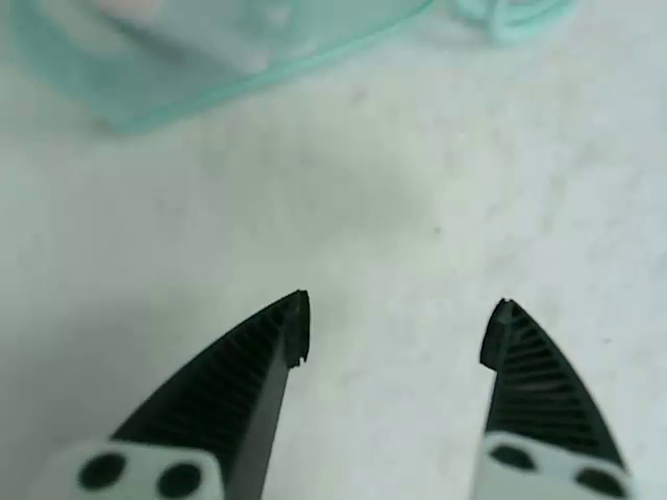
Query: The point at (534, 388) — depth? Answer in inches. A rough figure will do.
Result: Depth: 4 in.
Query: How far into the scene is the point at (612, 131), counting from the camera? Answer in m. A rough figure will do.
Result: I'd say 0.19 m.
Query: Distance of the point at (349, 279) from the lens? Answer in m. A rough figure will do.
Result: 0.18 m from the camera.
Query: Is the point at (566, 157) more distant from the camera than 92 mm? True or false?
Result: true
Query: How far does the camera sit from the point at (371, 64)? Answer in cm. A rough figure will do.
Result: 19 cm from the camera.
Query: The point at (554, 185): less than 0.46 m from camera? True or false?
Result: true
